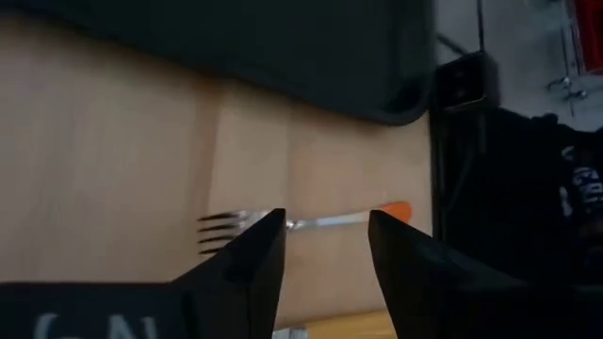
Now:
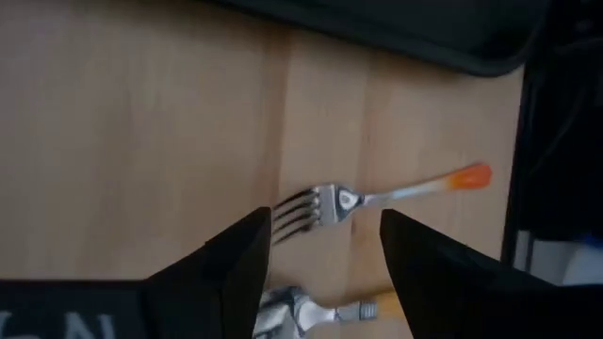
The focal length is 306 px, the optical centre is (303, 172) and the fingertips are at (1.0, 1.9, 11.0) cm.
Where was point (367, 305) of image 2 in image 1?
[297, 331]
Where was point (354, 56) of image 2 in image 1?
[277, 108]
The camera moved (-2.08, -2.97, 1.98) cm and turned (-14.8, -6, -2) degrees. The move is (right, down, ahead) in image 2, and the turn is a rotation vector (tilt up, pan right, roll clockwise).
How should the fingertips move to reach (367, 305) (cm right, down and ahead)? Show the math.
Same point in image 1: (297, 331)
Lens distortion: small
With the camera's turn undone = (297, 331) rotated by (14.8, 6, 2) degrees = (325, 241)
Shift in y = 241 - 305 = -64 px
Pixels from centre = 241 - 172 = 69 px
Depth = (focal length * move down - pixels from centre * move ahead) / shift = (306 * (-2.97) - 69 * 1.98) / (-64) = (-908.82 - 136.62) / (-64) = -1045.44 / (-64) = 16.3 cm
Right of the camera = (x - centre x) * depth / focal length = (367 - 303) * 16.3 / 306 = 3.4 cm
Down from the camera = (y - centre y) * depth / focal length = (305 - 172) * 16.3 / 306 = 7.1 cm
From the fingertips = (right, down, depth) - fingertips = (3.4, 7.1, 16.3) - (1.0, 1.9, 11.0) = (2.4, 5.2, 5.3) cm
Between the fingers? no
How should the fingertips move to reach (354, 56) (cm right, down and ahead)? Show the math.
Same point in image 1: (277, 108)
Lens distortion: small
With the camera's turn undone = (277, 108) rotated by (14.8, 6, 2) degrees = (312, 19)
Shift in x = 312 - 354 = -42 px
Pixels from centre = 312 - 303 = 9 px
Depth = (focal length * move right - pixels from centre * move ahead) / shift = (306 * (-2.08) - 9 * 1.98) / (-42) = (-636.48 - 17.82) / (-42) = -654.3 / (-42) = 15.6 cm
Right of the camera = (x - centre x) * depth / focal length = (354 - 303) * 15.6 / 306 = 2.6 cm
Down from the camera = (y - centre y) * depth / focal length = (56 - 172) * 15.6 / 306 = -5.9 cm
From the fingertips = (right, down, depth) - fingertips = (2.6, -5.9, 15.6) - (1.0, 1.9, 11.0) = (1.6, -7.8, 4.6) cm
Between the fingers? no
